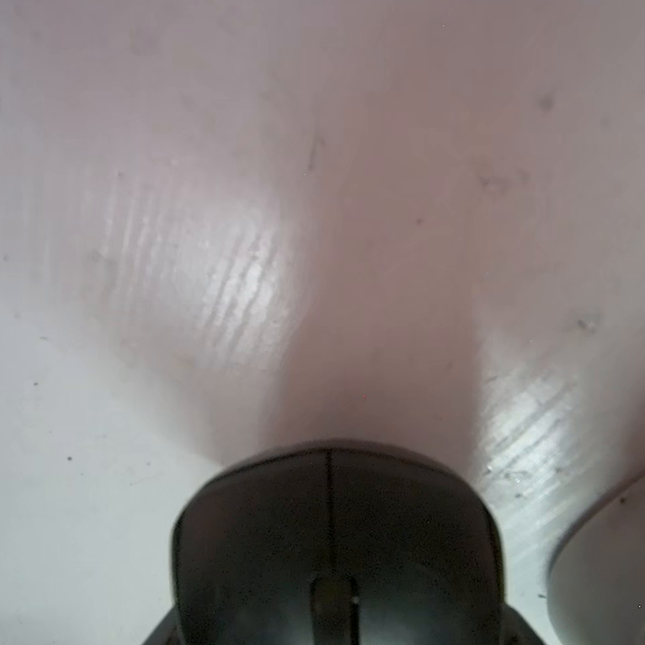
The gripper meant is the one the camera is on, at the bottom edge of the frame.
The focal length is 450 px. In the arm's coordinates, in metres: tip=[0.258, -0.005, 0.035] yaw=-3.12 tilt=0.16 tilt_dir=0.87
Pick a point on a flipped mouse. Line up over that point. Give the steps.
Flipped mouse: at (336, 566)
Spot straight below the gripper: (346, 631)
Gap right in the picture ≈ 0.000 m
Gap up in the picture ≈ 0.031 m
Picture right, in the arm's axes = (cos(yaw), sin(yaw)) = (cos(-3.12), sin(-3.12)) = (-1.000, -0.022)
Picture up, in the arm's axes = (-sin(yaw), cos(yaw)) = (0.022, -1.000)
Move = gap right · picture right + gap up · picture up = 0.000 · (-1.000, -0.022) + 0.031 · (0.022, -1.000) = (0.001, -0.031) m
Target = tip + move = (0.258, -0.005) + (0.001, -0.031) = (0.259, -0.036) m
Distance to move = √(0.001² + (-0.031)²) = 0.031 m
Lined up already (within 0.02 m)? 0.031 ≥ 0.02, so no
